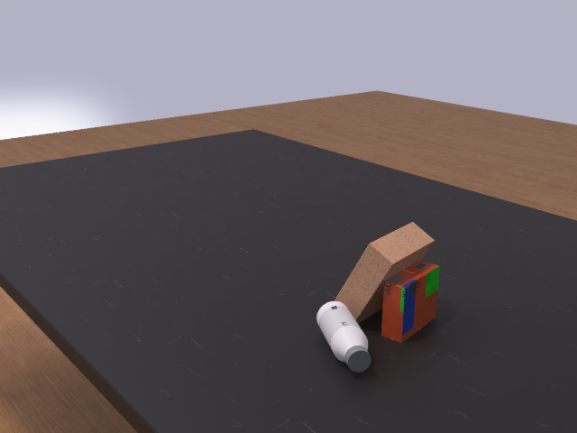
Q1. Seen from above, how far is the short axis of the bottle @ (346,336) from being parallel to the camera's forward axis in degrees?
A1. 78

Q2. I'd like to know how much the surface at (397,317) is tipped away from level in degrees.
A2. 90

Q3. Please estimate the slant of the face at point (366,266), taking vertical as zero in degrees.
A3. 0

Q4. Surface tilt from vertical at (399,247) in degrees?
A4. 61

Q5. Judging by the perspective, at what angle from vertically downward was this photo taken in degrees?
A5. 71

